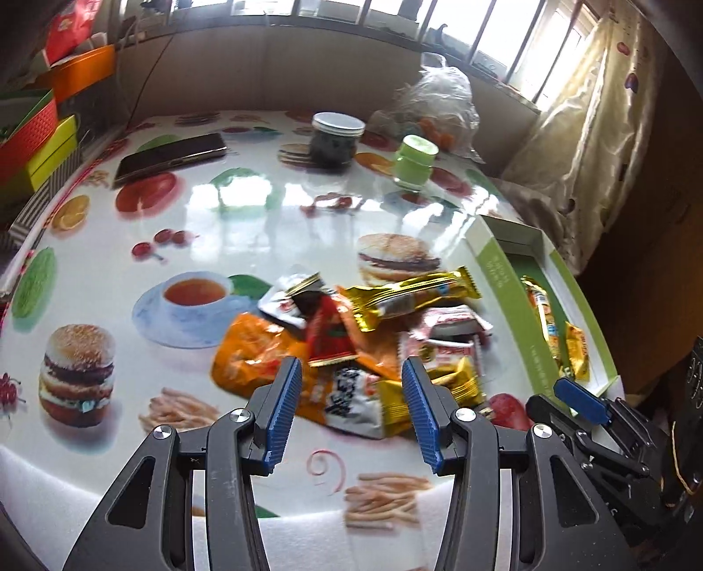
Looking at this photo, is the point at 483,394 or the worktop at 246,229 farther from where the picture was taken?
The worktop at 246,229
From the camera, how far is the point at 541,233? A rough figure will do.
32 cm
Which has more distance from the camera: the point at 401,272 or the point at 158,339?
The point at 401,272
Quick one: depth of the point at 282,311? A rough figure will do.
19 cm
